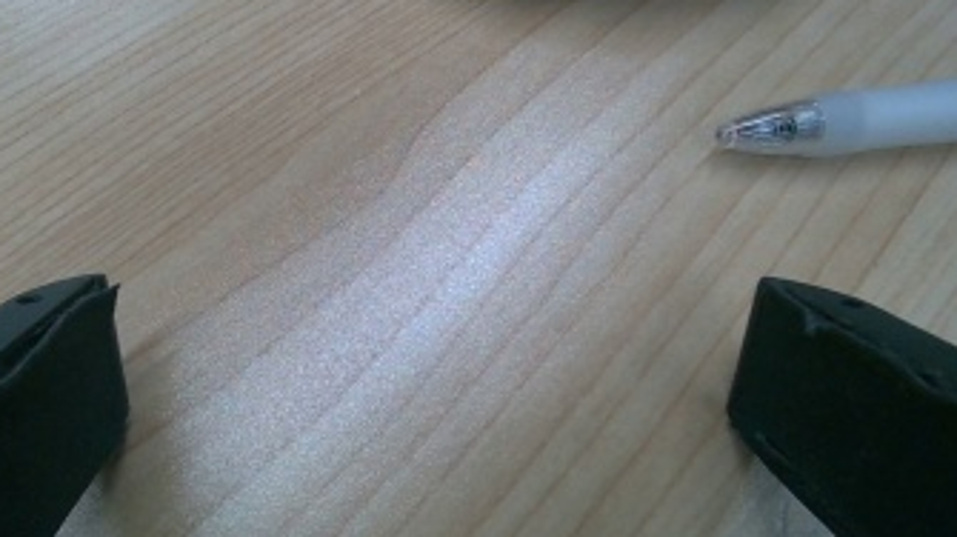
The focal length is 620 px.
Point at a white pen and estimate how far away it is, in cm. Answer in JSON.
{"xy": [849, 121], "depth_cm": 10.8}
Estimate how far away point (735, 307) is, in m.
0.104
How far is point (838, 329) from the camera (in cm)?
6.9
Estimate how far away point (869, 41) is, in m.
0.128
